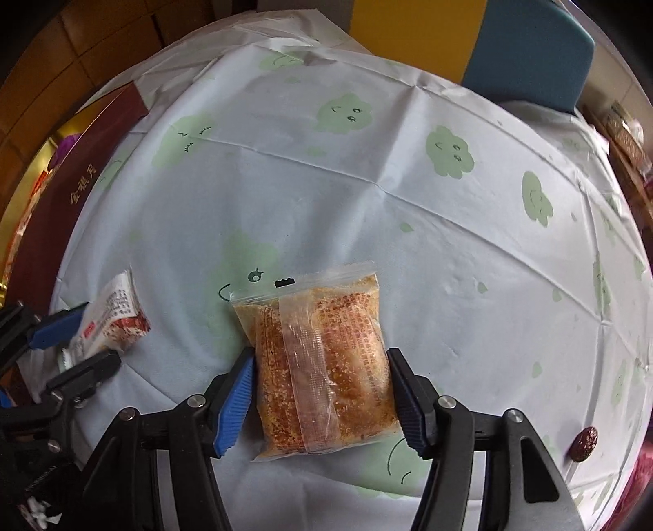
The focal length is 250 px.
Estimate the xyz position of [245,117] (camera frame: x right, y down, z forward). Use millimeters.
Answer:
(-63, -141, 170)

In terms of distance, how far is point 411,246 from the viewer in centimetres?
13.9

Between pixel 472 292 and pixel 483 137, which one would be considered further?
pixel 483 137

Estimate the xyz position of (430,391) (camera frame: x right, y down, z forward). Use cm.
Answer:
(4.1, 3.9, 8.1)

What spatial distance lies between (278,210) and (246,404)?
0.107m

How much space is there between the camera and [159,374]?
0.112 meters

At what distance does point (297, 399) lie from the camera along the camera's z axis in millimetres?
93

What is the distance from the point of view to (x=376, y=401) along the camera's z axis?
0.092 m

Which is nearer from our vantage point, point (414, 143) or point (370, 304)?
point (370, 304)

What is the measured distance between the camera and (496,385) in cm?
11.3

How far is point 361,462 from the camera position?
102mm

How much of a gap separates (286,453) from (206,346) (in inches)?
2.63

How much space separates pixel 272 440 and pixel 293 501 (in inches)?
1.90

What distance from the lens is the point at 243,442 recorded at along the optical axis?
0.104m

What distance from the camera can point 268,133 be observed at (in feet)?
0.538

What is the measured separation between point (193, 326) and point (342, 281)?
0.082 meters

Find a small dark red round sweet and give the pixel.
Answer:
(586, 443)

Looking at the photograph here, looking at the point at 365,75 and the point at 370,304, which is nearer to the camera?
the point at 370,304
